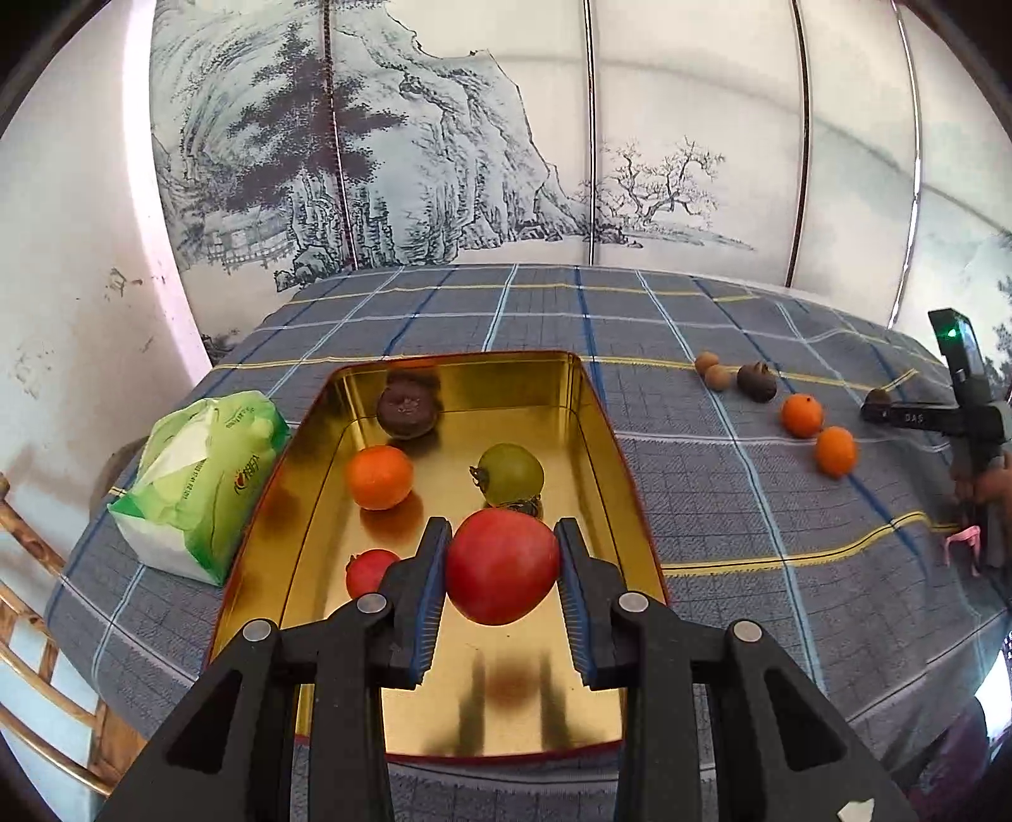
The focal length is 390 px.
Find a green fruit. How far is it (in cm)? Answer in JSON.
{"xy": [511, 475], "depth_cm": 20.0}
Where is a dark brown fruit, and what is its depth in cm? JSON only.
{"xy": [406, 411], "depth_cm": 25.6}
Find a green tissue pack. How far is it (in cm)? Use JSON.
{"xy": [202, 480], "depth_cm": 16.7}
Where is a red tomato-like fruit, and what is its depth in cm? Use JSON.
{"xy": [502, 566], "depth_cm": 9.5}
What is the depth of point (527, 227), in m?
0.69
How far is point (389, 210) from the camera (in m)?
0.65
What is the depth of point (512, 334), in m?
0.40
